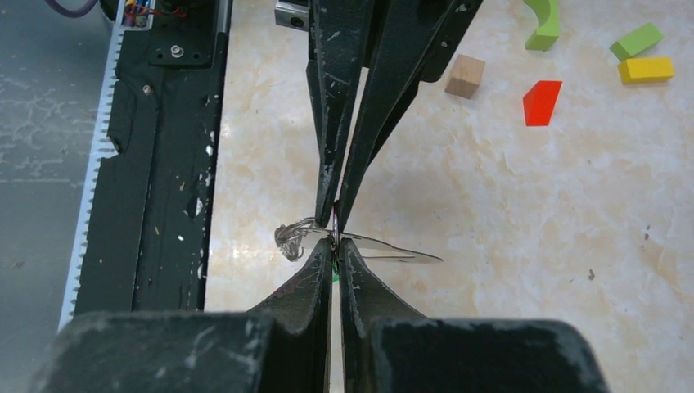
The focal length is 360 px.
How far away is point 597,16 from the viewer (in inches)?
16.59

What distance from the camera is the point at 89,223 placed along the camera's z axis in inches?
13.73

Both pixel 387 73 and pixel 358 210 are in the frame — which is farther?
pixel 358 210

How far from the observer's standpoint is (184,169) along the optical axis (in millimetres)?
368

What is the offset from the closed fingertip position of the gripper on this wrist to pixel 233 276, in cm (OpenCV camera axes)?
(-10.7, 5.5, 19.7)

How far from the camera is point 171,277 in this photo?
34.3 cm

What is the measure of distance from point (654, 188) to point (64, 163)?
62.1cm

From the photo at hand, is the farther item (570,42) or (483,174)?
(570,42)

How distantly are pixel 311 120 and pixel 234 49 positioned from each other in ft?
0.42

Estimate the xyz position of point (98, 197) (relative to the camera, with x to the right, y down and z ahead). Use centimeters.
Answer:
(-25.2, -0.1, 35.5)

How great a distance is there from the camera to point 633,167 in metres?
0.38

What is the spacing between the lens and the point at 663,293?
0.35 metres

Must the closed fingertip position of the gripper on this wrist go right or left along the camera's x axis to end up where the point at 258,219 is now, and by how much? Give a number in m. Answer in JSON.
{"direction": "left", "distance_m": 0.086}

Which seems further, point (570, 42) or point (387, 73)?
point (570, 42)

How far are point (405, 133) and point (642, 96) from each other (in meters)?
0.28

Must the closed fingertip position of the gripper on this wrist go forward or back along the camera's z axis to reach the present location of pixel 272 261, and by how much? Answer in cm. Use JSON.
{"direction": "forward", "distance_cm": 20.1}

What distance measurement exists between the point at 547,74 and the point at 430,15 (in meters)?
0.38

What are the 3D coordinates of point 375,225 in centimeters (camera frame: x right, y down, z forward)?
(2.8, 2.7, 35.9)

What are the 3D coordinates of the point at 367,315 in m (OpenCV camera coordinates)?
(0.004, 0.024, 0.072)

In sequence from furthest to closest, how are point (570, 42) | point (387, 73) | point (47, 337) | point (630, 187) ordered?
1. point (570, 42)
2. point (630, 187)
3. point (47, 337)
4. point (387, 73)

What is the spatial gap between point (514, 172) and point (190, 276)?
1.140 ft

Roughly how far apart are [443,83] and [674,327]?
333mm

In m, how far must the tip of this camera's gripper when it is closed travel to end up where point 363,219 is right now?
0.21

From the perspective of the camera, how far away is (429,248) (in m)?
0.35

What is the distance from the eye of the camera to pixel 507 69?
1.323 ft

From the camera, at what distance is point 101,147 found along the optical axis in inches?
14.51

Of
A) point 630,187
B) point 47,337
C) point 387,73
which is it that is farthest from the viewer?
point 630,187
